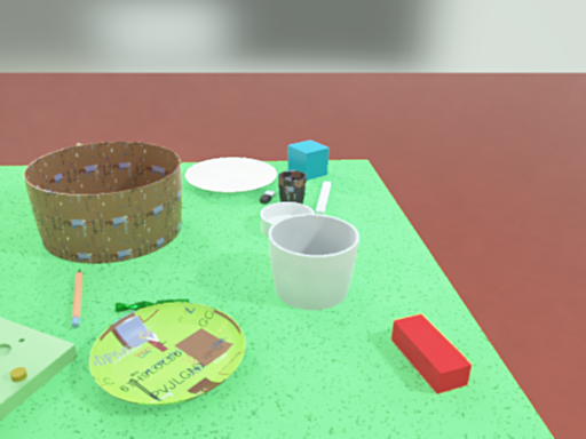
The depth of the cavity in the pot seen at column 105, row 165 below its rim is 10.2 cm.
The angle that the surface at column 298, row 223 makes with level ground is 87°.
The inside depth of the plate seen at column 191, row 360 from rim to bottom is 1.5 cm.
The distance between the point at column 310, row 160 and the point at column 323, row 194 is 9.6 cm.
